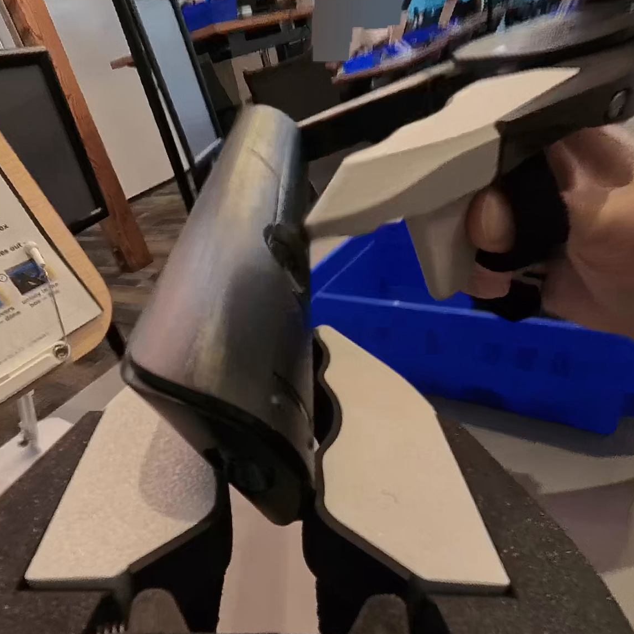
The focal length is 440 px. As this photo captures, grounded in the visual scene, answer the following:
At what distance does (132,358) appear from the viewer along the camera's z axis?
0.062 m

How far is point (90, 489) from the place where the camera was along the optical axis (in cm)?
6.9

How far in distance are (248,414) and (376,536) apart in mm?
29

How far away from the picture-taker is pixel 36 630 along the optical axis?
0.160 ft

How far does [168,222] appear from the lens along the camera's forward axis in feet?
13.367

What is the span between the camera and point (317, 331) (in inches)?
4.97

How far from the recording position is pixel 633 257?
187mm

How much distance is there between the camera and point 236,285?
3.04 inches

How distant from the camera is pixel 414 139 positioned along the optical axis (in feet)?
0.437

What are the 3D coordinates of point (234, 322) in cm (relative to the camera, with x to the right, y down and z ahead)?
(-1.4, 0.1, 7.0)

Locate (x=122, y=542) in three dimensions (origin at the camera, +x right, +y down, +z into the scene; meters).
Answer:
(-0.029, 0.034, 0.061)

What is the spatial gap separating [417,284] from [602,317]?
0.376 m

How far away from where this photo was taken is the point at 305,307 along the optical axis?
9.6 cm

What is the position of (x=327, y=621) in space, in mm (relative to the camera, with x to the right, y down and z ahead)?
(5, 188, 256)
